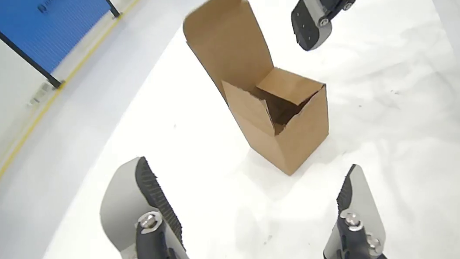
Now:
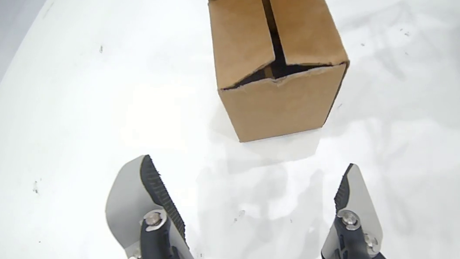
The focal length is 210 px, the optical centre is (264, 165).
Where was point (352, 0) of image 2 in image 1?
[351, 71]
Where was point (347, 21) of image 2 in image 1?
[347, 87]
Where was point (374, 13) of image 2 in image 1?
[369, 78]
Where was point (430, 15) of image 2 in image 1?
[419, 72]
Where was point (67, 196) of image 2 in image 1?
hidden
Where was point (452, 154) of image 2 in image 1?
[450, 182]
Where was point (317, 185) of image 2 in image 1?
[329, 213]
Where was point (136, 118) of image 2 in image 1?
[193, 167]
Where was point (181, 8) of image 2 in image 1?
hidden
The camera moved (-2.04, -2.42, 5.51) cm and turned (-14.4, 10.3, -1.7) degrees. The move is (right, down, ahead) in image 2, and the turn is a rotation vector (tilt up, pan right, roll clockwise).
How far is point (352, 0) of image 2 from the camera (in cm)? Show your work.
In image 1: (351, 71)
Lens distortion: too large to triangulate
Estimated depth ~ 24.2 cm
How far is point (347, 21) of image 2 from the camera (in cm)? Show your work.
In image 1: (347, 87)
Lens distortion: too large to triangulate
Estimated depth ~ 23.4 cm
